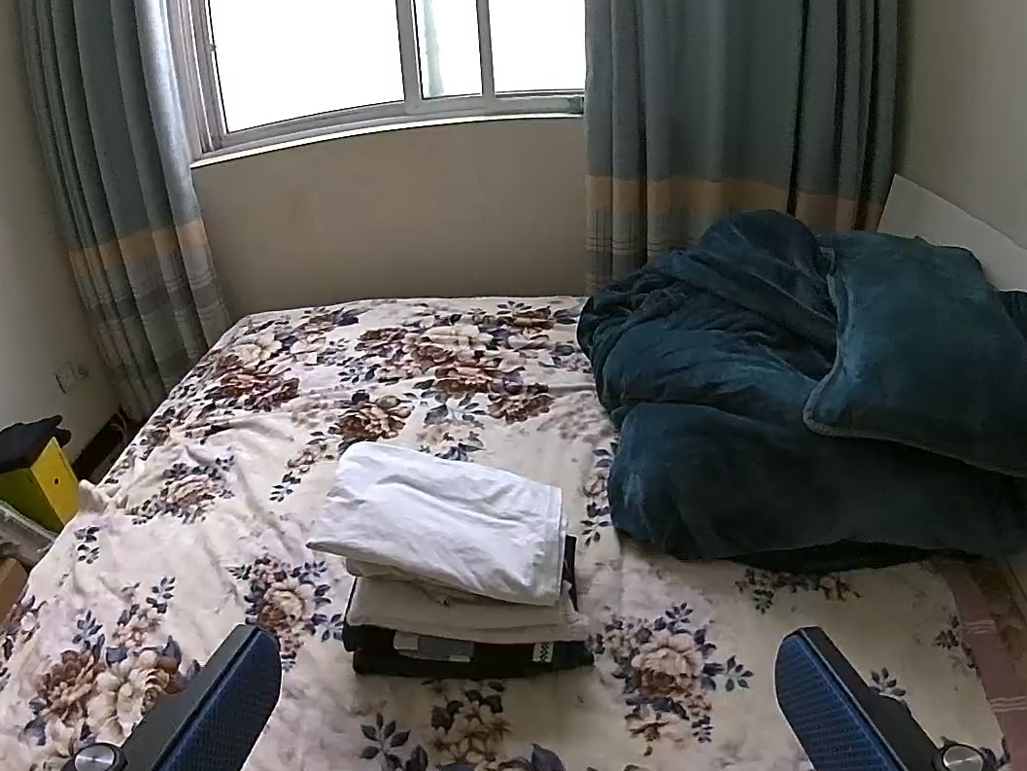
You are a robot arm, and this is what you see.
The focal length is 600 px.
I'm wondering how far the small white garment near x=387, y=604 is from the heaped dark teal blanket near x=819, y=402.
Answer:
60.6 centimeters
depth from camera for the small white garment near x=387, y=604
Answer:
67.3 centimeters
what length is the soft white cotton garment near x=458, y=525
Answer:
28.3 centimeters
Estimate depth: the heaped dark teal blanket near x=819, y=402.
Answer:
73.3 centimeters
